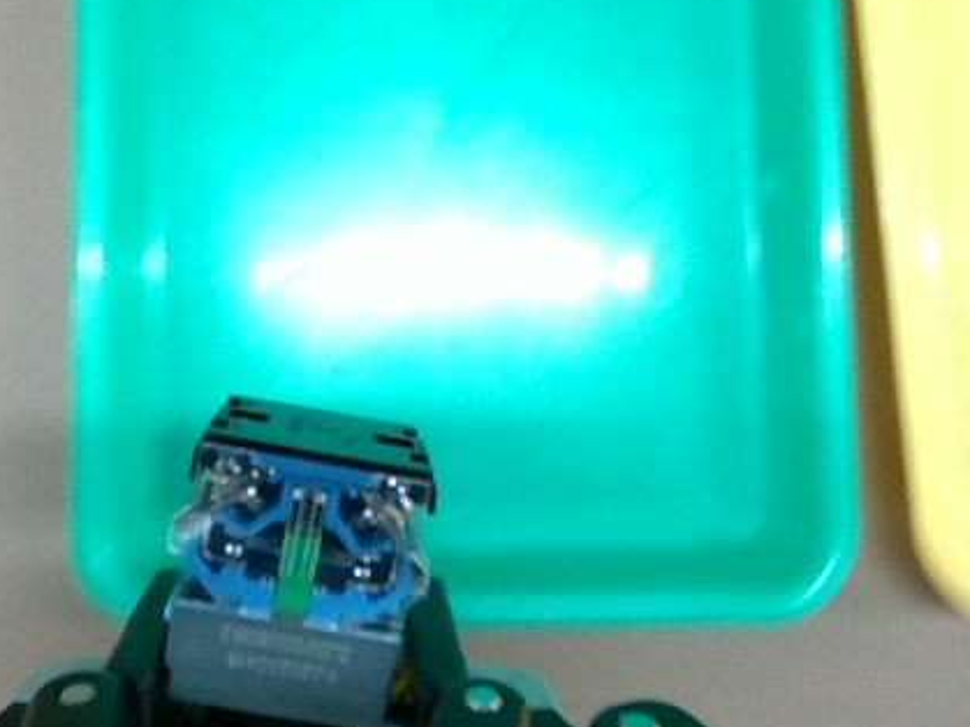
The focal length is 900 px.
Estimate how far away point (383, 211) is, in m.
0.313
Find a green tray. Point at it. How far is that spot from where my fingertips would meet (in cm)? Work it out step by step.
Where the fingertips would meet: at (305, 628), depth ≈ 16.4 cm
Green tray: at (459, 79), depth ≈ 31.6 cm
Forward = object depth − fingertip depth = 31.6 − 16.4 = 15.2 cm
Right of the fingertips ≈ 4.4 cm
Down from the fingertips ≈ -13.8 cm
Distance = √(forward² + right² + down²) = √(15.2² + 4.4² + (-13.8)²) = 21.0 cm
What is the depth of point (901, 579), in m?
0.305
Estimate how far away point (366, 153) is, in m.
0.315
